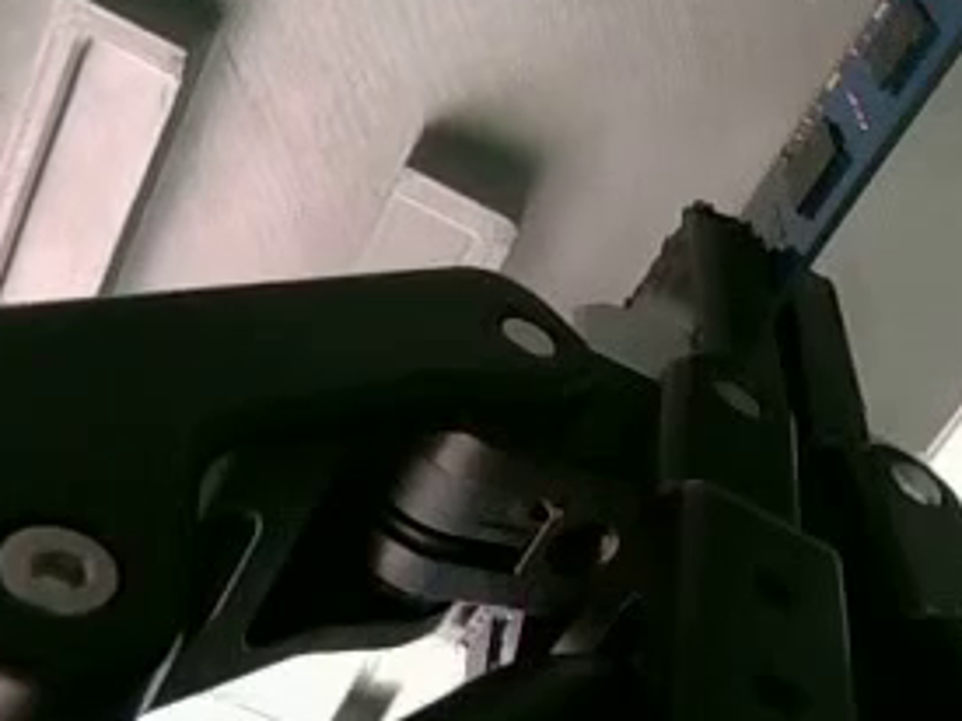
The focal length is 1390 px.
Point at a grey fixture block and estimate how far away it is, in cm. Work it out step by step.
Location: (131, 36)
Edge pixels: (18, 122), (151, 173)
Size in the image = √((151 − 18)² + (173 − 122)²) = 142 px
True size ≈ 1.8 cm
Distance = focal length × true size / size in the image = 1390 × 1.8 / 142 = 17.6 cm
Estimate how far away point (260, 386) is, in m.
0.096
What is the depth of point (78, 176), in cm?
18.6
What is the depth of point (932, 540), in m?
0.122
